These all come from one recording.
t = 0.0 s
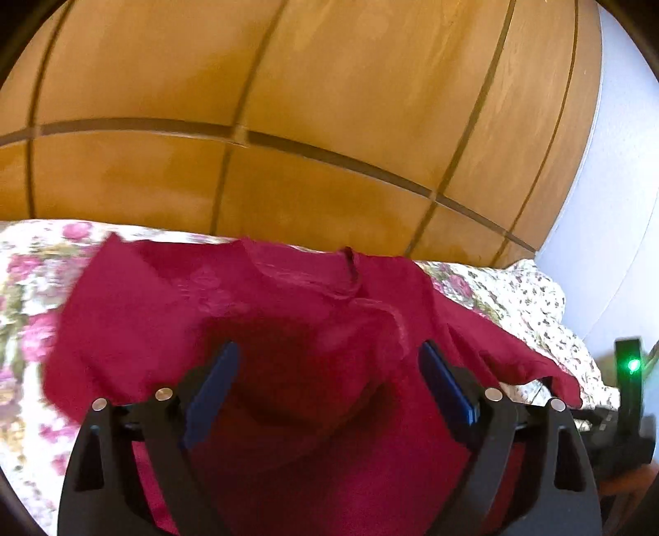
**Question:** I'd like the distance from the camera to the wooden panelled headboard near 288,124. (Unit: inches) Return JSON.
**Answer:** {"result_in": 13}

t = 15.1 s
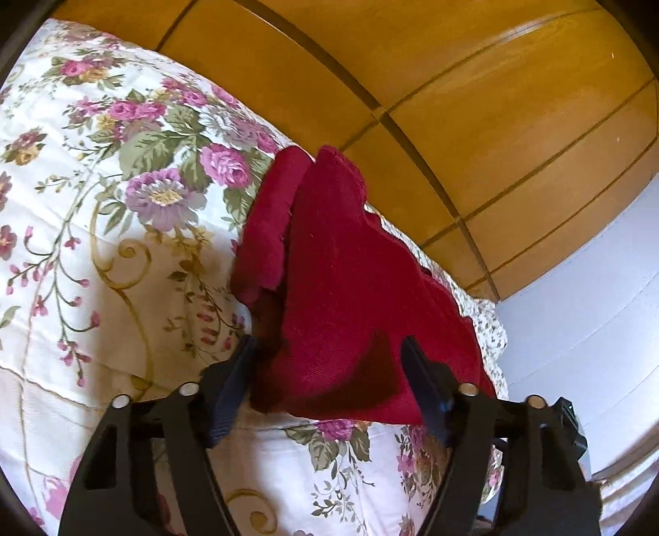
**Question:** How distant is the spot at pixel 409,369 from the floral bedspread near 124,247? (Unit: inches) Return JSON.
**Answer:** {"result_in": 6}

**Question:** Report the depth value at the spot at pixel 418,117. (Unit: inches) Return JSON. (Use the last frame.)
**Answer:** {"result_in": 16}

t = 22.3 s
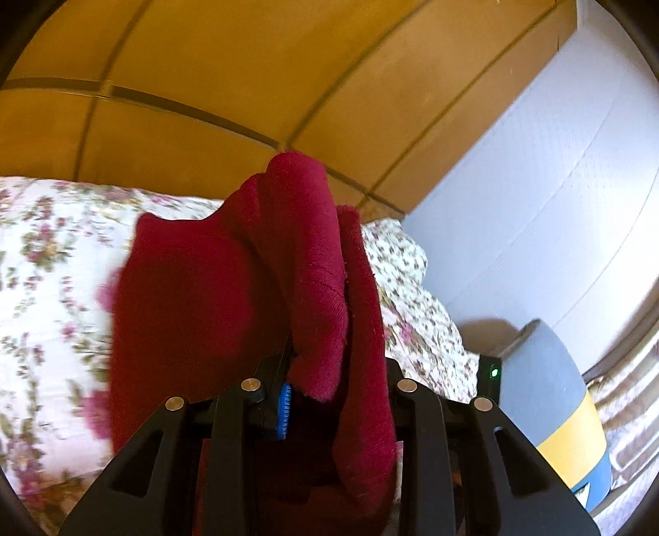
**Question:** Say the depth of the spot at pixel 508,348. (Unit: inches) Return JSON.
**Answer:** {"result_in": 27}

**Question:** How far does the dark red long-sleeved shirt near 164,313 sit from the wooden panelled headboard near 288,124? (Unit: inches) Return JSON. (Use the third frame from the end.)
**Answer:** {"result_in": 12}

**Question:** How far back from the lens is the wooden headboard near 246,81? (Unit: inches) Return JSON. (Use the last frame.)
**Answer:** {"result_in": 12}

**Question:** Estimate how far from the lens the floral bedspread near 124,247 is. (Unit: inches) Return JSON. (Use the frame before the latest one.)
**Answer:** {"result_in": 4}

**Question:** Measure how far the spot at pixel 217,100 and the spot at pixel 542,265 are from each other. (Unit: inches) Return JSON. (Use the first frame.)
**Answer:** {"result_in": 49}

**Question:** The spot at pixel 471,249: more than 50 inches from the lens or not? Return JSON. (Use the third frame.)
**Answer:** {"result": false}

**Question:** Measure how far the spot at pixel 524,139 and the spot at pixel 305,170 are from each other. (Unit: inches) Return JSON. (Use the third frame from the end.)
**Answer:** {"result_in": 23}

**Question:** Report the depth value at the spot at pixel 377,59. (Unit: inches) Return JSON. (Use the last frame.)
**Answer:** {"result_in": 15}

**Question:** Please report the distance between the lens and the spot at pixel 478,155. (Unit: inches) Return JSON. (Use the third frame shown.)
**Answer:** {"result_in": 35}

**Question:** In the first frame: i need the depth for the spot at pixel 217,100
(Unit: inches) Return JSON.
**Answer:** {"result_in": 10}

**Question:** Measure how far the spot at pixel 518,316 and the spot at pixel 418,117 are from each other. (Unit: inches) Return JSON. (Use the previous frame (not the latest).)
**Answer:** {"result_in": 44}

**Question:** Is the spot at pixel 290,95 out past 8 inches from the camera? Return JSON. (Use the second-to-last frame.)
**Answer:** {"result": true}

